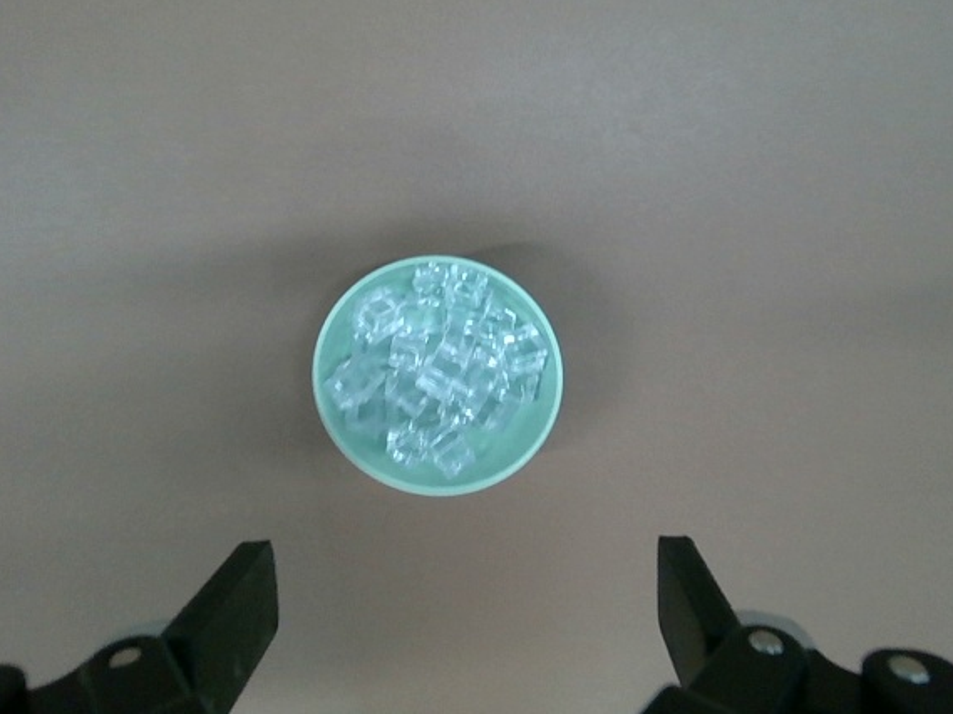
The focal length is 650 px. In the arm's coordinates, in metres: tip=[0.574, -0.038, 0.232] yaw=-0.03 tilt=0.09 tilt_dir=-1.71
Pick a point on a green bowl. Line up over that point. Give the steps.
Green bowl: pixel (511, 446)
Going straight down, the gripper lands at: (490, 346)
Error right in the picture: about 0.012 m
Error up in the picture: about -0.055 m
Picture right, in the arm's axes = (cos(yaw), sin(yaw)) = (cos(-0.03), sin(-0.03)) = (1.000, -0.030)
Picture up, in the arm's axes = (-sin(yaw), cos(yaw)) = (0.030, 1.000)
Move = error right * picture right + error up * picture up = 0.012 * (1.000, -0.030) + (-0.055) * (0.030, 1.000) = (0.010, -0.055) m
Goal = tip + move = (0.574, -0.038) + (0.010, -0.055) = (0.584, -0.093) m
Length of the move = sqrt(0.010^2 + (-0.055)^2) = 0.056 m
Lined up to begin with (within 0.02 m)? 0.056 >= 0.02, so no
